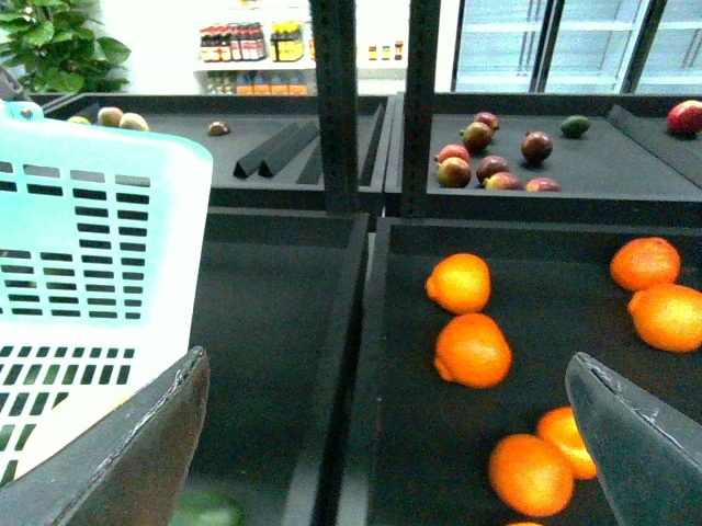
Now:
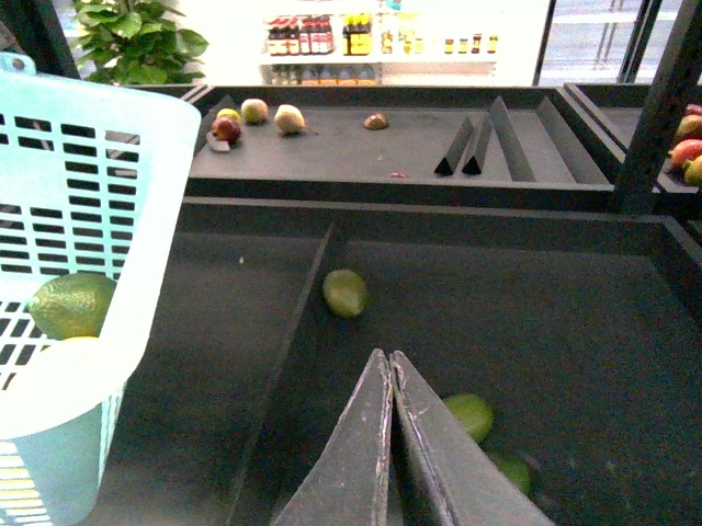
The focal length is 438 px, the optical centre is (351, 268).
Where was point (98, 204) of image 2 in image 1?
[108, 246]
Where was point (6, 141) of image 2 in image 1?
[14, 189]
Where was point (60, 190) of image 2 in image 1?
[70, 234]
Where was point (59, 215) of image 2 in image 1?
[70, 258]
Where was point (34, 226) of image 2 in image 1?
[44, 270]
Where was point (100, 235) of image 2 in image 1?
[111, 276]
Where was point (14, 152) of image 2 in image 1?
[23, 200]
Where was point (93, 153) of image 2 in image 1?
[104, 197]
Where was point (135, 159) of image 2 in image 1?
[146, 201]
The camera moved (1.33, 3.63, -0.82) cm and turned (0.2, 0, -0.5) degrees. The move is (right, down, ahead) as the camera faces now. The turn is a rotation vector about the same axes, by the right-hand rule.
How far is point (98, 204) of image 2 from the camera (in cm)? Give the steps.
Match in image 1: (108, 246)
Lens distortion: small
Without the rotation = (108, 246) rotated by (-0.2, 0, 0.5) degrees = (108, 245)
Shift in y = 245 − 204 = 41 px
Pixels from centre = 245 − 268 = -23 px
Depth = (focal length × move down − pixels from centre × move ahead) / shift = (438 × 3.63 − (-23) × (-0.82)) / 41 = (1589.94 − 18.86) / 41 = 1571.08 / 41 = 38.3 cm
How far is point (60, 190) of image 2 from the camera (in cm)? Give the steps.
Match in image 1: (70, 234)
Lens distortion: small
Without the rotation = (70, 234) rotated by (-0.2, 0, 0.5) degrees = (70, 233)
Shift in y = 233 − 190 = 43 px
Pixels from centre = 233 − 268 = -35 px
Depth = (focal length × move down − pixels from centre × move ahead) / shift = (438 × 3.63 − (-35) × (-0.82)) / 43 = (1589.94 − 28.7) / 43 = 1561.24 / 43 = 36.3 cm
